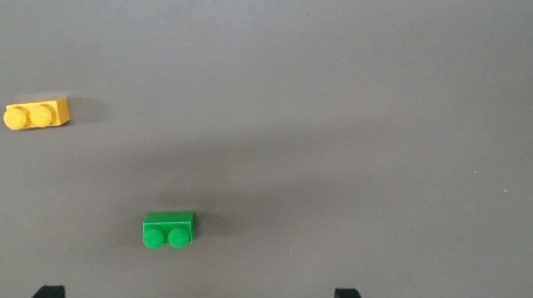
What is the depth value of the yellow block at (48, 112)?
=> Approximately 53.8 cm.
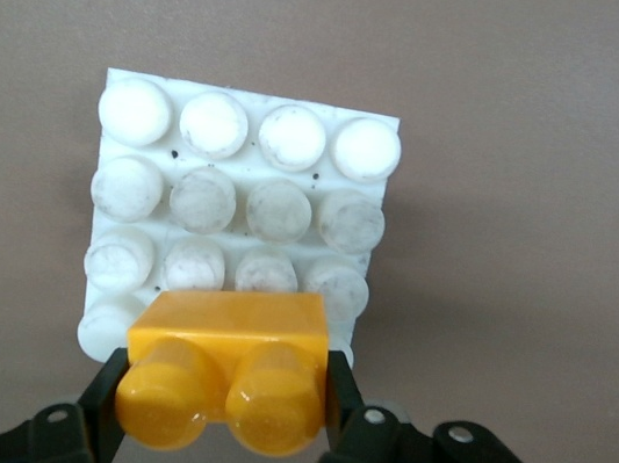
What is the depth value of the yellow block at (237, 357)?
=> Approximately 13.5 cm.
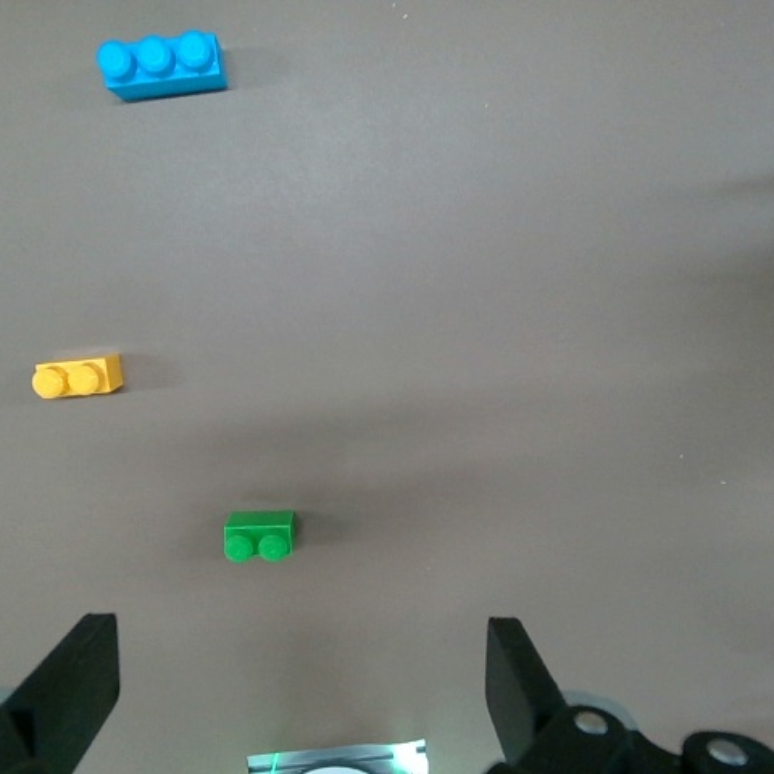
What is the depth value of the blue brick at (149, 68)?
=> Approximately 49.5 cm.
